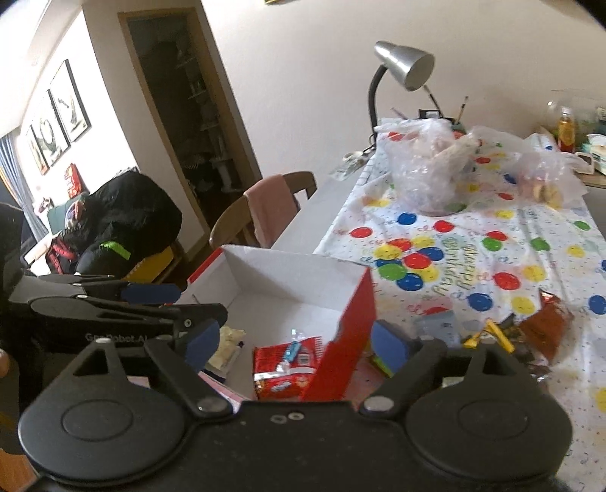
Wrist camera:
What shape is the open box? Rectangular, with upright sides
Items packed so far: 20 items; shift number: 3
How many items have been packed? 20 items
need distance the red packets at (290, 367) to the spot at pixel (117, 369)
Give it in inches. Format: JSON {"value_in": 11.8}
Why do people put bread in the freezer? Freezing slows mould and staling, so the bread keeps for longer.
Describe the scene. A robot gripper is in front of a table covered with a white cloth printed with colourful spots. An open red and white box holding a red packet sits between the jaws, and plastic bags, wrappers and a silver lamp are on the table. Behind are chairs, pale walls, framed pictures and a dark doorway.
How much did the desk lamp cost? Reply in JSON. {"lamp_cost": null, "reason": "cannot tell from the photo"}
